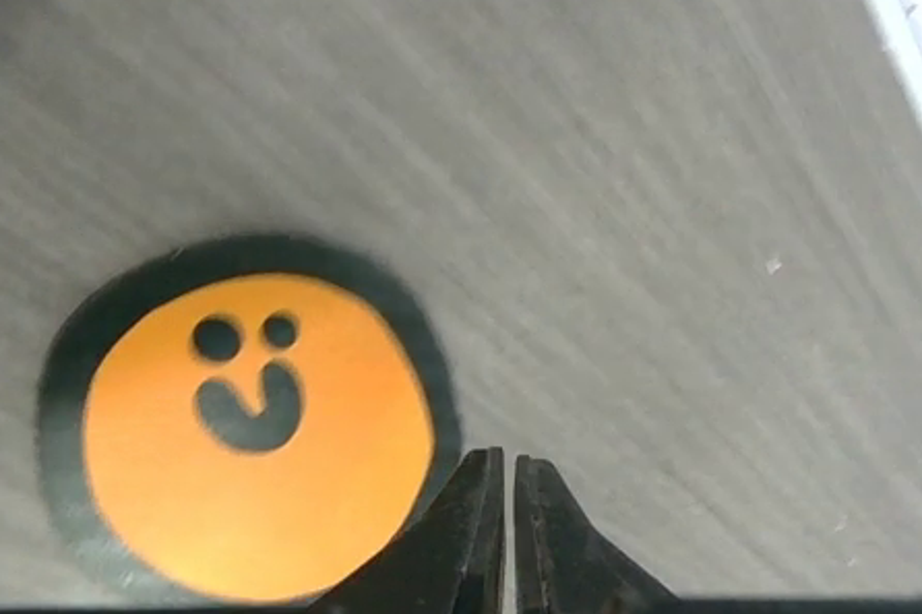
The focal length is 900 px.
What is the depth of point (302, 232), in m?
0.17
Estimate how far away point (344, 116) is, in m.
0.17
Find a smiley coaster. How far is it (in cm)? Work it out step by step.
Location: (249, 422)
Edge pixels: (40, 418), (455, 418)
Span in the image = 455 − 40 = 415 px
Real span ≈ 8.5 cm
Distance from the camera = focal length × real span / span in the image = 900 × 8.5 / 415 = 18.4 cm
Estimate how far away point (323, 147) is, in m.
0.17
